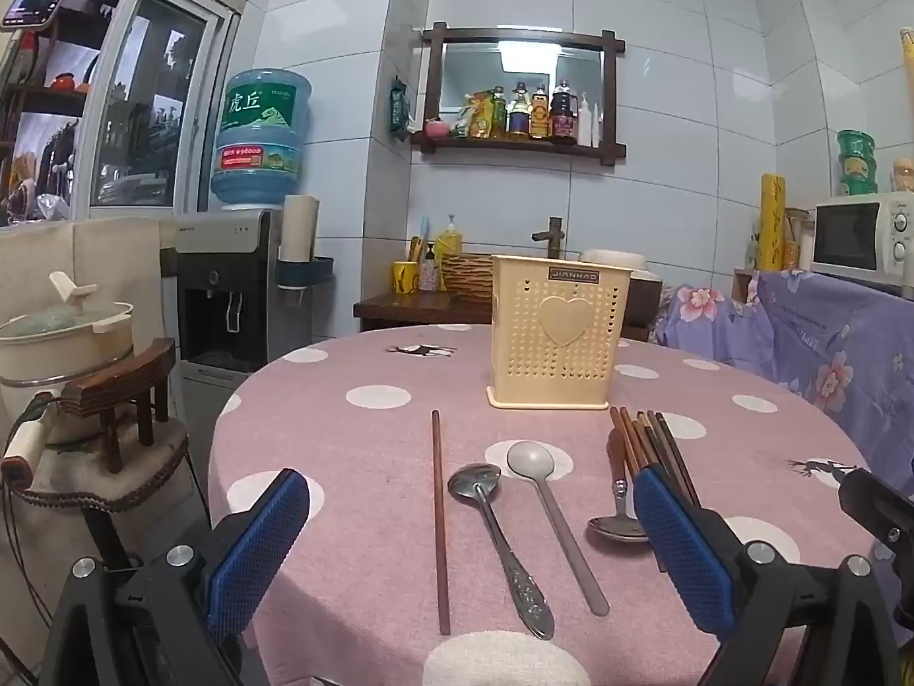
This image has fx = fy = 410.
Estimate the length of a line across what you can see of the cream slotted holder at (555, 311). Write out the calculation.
Actual span ≈ 13.5 cm
Edges: (491, 331), (619, 336)
Span in the image = √((619 - 491)² + (336 - 331)²) = 128 px
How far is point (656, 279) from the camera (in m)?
0.938
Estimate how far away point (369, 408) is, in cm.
39.4
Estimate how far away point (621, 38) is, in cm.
114.9
